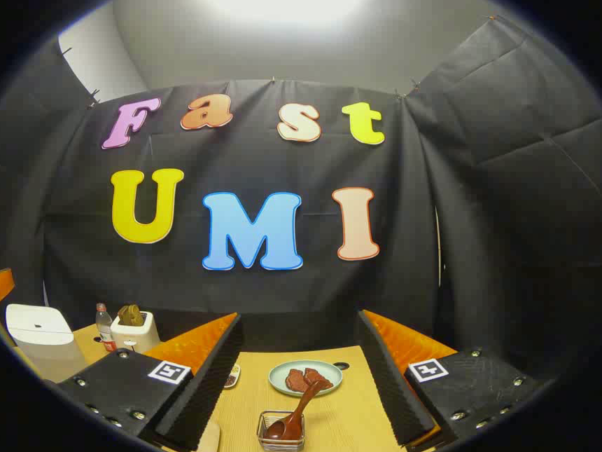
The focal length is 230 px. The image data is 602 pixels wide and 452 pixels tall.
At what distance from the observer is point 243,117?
88.3 centimetres

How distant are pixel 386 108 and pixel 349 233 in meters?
0.807

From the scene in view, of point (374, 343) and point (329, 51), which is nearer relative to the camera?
point (374, 343)

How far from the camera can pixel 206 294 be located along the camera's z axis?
745mm

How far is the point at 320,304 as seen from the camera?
31.52 inches

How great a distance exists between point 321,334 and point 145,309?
70.2cm

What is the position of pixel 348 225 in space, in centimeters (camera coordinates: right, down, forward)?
(18.3, -0.2, 86.1)

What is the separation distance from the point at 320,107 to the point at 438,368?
1160 millimetres

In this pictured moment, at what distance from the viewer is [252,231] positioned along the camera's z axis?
817 mm

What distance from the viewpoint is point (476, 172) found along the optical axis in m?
0.581

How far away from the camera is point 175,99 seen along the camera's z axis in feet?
2.748

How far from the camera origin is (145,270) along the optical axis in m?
0.702

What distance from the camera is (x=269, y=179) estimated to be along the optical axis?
86.1 cm

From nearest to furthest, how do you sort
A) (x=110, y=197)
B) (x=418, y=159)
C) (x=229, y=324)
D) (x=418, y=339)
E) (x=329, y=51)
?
(x=418, y=339), (x=229, y=324), (x=110, y=197), (x=418, y=159), (x=329, y=51)

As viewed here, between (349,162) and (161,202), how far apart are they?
31.13 inches

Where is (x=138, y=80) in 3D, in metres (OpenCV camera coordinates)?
(-2.019, -2.022, 1.655)

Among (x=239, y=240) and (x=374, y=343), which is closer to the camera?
(x=374, y=343)

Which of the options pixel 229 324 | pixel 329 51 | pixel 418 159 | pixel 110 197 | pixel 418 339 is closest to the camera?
pixel 418 339

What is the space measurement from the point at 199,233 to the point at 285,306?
1.457 ft

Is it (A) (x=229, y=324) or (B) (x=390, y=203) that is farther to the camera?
(B) (x=390, y=203)

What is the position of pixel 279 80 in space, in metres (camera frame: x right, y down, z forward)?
(-0.113, -0.873, 0.969)

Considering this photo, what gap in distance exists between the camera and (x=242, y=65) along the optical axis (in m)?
1.597

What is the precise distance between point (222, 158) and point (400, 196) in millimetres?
755
